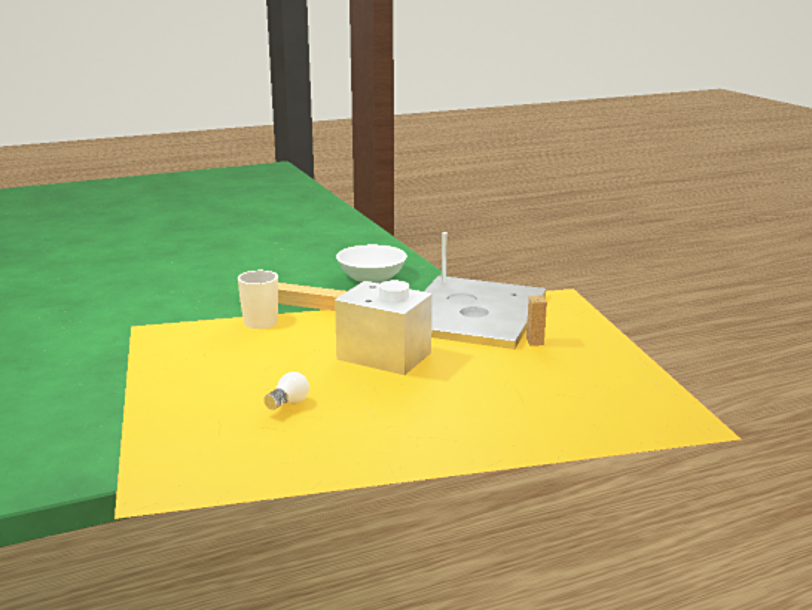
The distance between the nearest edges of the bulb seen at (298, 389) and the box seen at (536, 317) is 26.8cm.
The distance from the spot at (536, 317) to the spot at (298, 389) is 29.0cm.
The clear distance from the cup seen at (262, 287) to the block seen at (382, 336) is 11.1cm.
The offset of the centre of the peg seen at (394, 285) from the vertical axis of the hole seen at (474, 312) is 13.7cm.
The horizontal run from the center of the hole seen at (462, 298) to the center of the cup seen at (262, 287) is 24.7cm.
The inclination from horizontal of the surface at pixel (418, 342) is 90°.
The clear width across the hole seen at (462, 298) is 3.7cm.
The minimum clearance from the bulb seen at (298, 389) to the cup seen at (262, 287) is 17.4cm.
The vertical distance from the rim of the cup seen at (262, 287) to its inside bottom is 5.3cm.
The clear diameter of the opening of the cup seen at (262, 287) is 4.2cm.
